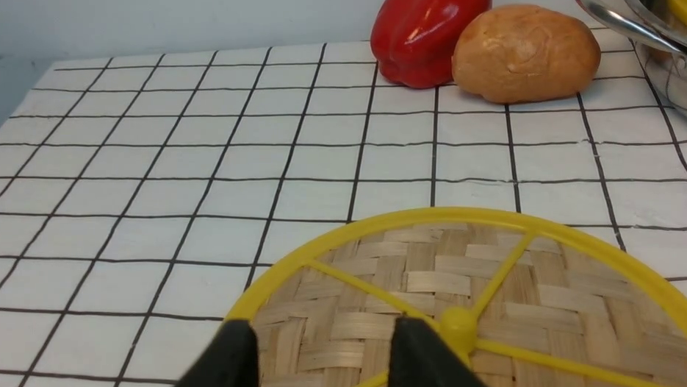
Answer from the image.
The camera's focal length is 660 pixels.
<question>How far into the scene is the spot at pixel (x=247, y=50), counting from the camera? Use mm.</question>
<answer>591mm.</answer>
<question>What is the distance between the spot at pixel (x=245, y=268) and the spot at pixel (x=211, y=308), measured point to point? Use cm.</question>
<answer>3.2cm.</answer>
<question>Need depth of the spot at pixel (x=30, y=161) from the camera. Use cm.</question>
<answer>48.2cm.</answer>
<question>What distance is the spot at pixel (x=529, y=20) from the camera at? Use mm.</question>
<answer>435mm.</answer>
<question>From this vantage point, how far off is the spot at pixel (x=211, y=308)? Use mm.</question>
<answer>344mm.</answer>
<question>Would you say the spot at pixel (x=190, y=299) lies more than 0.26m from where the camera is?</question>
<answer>Yes.</answer>
